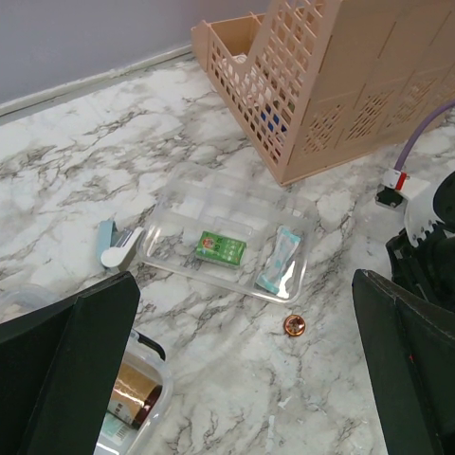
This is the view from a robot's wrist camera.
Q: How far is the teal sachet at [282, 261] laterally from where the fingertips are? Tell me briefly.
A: Estimate: 3.5 cm right.
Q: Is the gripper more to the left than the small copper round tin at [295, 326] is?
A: yes
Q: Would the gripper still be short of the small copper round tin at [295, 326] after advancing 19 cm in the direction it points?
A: no
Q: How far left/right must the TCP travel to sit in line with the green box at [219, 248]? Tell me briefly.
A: 4.4 cm left, approximately.
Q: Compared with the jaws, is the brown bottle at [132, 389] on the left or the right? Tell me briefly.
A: Confirmed: left.
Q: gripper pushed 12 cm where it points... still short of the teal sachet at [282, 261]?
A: yes
